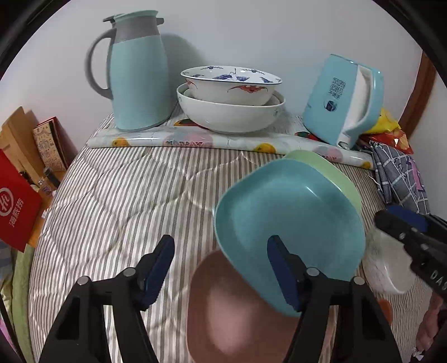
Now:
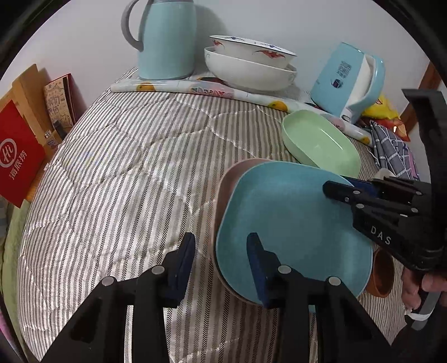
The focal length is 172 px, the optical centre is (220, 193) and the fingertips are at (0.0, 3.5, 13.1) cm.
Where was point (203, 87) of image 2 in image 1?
[178, 139]
